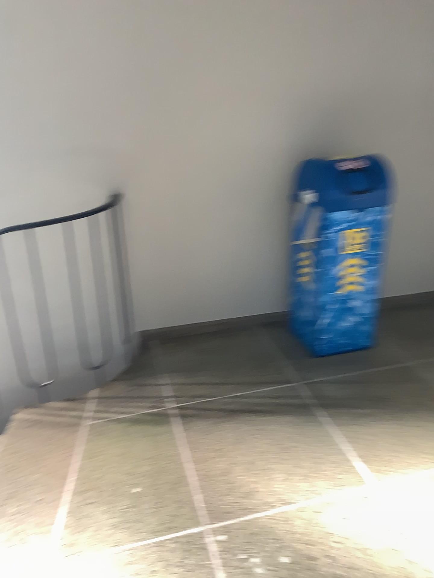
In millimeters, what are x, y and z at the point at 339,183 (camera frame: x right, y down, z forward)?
(602, -520, 2395)

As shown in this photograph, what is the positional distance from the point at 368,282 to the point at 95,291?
1.55m

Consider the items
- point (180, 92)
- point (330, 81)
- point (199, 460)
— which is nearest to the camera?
point (199, 460)

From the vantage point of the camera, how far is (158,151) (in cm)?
259

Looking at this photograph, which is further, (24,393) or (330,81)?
(24,393)

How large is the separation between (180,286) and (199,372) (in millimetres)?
569

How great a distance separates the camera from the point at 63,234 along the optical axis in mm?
2633

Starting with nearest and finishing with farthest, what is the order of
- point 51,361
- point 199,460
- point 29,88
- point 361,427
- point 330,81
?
point 199,460, point 361,427, point 29,88, point 330,81, point 51,361

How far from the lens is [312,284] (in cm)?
268

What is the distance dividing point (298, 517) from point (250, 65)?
2158 millimetres

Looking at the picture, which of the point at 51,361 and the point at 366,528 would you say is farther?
the point at 51,361

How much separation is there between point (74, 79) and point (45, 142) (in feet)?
1.12

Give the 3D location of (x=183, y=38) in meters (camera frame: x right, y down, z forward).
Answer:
(-0.17, -1.25, 2.41)

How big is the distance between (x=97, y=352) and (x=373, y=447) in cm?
168

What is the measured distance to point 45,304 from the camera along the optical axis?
2752mm

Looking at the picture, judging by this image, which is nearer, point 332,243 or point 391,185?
point 332,243

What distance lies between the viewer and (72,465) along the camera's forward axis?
2018 millimetres

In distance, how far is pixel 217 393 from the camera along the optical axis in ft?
8.03

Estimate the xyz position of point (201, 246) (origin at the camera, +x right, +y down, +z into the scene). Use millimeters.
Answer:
(-99, -244, 2855)

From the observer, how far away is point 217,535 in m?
1.68

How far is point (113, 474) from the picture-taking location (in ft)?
6.45

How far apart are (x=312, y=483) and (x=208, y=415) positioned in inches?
23.6

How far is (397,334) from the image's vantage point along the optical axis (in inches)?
117
